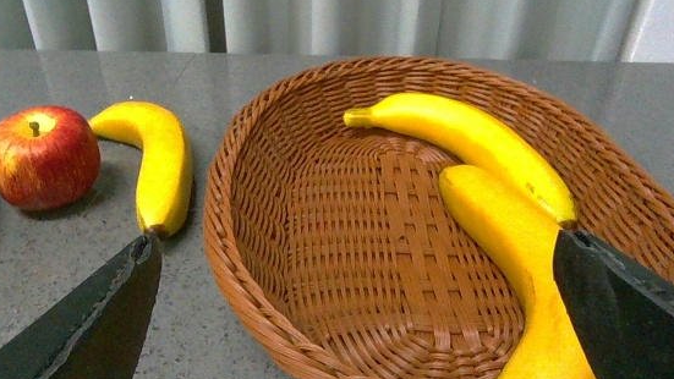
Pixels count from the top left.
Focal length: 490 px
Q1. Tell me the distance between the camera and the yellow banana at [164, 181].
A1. 33.0 cm

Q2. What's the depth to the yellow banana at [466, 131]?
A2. 37.1 cm

